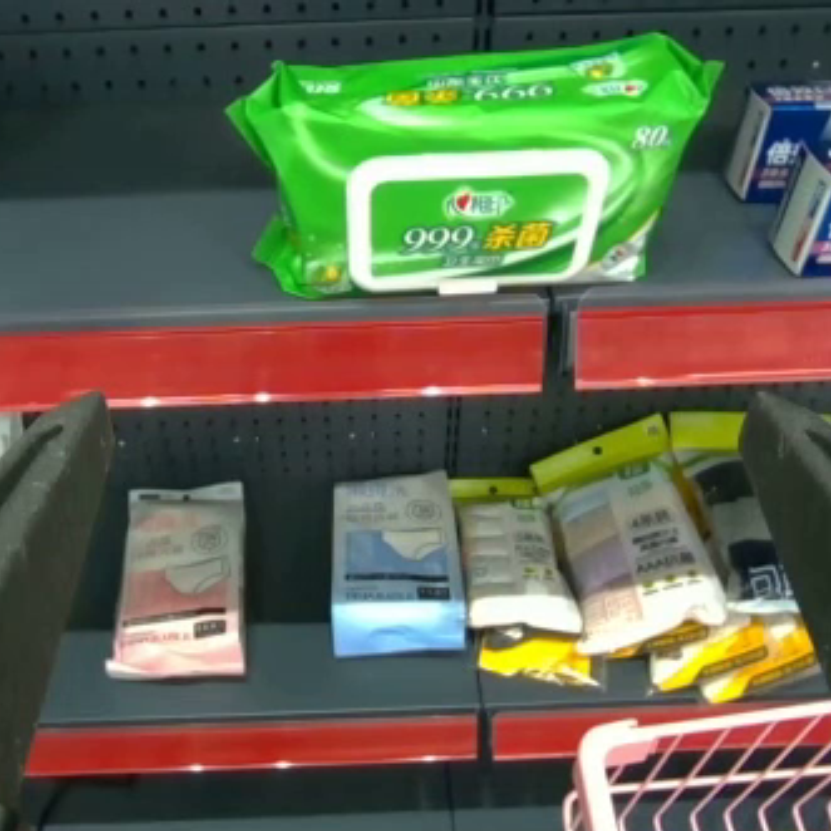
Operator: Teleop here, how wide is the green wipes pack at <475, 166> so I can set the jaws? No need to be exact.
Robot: 0.10 metres.
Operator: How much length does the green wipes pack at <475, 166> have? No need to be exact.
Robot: 0.17 metres.
